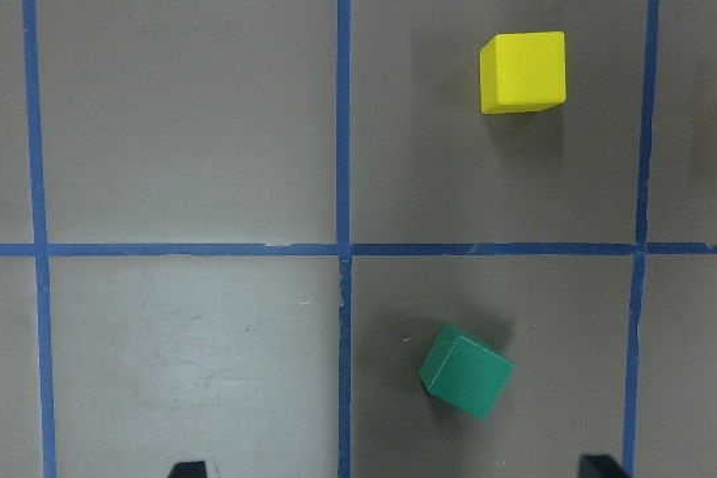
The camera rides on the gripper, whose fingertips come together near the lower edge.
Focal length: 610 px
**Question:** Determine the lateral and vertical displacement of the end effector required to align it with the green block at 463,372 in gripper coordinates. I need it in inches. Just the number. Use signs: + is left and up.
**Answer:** (-3.0, -2.5)

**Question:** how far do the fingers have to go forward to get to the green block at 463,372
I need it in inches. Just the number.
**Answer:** 11.2

